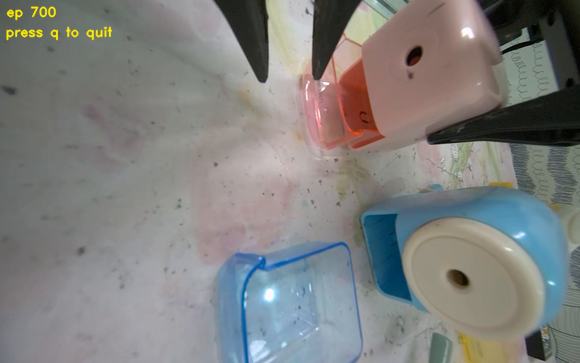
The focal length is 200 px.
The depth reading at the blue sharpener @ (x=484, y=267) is eight centimetres.
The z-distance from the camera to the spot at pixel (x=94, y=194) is seven centimetres.
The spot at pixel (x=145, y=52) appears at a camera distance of nine centimetres.
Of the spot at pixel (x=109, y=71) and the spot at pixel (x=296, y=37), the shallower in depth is the spot at pixel (x=109, y=71).
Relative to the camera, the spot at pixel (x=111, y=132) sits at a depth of eight centimetres.
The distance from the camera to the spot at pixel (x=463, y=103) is nine centimetres.
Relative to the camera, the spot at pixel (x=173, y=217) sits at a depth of eight centimetres.
